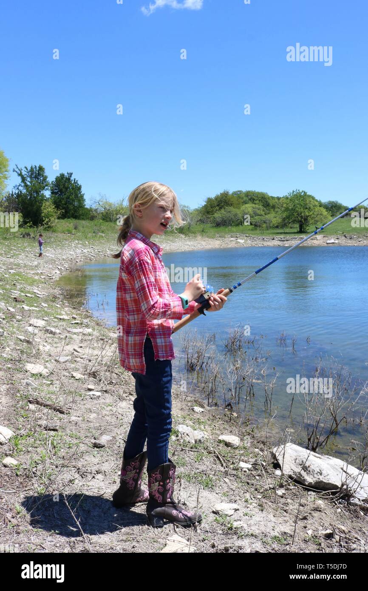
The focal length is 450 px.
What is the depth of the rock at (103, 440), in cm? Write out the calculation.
Edges: (93, 446), (112, 437)
Real span ≈ 18.2 cm
Span in pixels = √((112 − 93)² + (446 − 437)²) = 21 px
Distance from the camera = focal length × real span / span in pixels = 450 × 18.2 / 21 = 390.0 cm
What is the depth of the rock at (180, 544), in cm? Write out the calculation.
Edges: (160, 550), (196, 550)
Real span ≈ 20.6 cm
Span in pixels = 196 − 160 = 36 px
Distance from the camera = focal length × real span / span in pixels = 450 × 20.6 / 36 = 257.5 cm
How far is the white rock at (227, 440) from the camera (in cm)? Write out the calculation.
Edges: (218, 438), (240, 443)
Real span ≈ 22.9 cm
Span in pixels = √((240 − 218)² + (443 − 438)²) = 23 px
Distance from the camera = focal length × real span / span in pixels = 450 × 22.9 / 23 = 448.0 cm
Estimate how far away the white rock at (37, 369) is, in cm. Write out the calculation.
Edges: (24, 368), (48, 371)
Real span ≈ 27.8 cm
Span in pixels = √((48 − 24)² + (371 − 368)²) = 24 px
Distance from the camera = focal length × real span / span in pixels = 450 × 27.8 / 24 = 521.2 cm
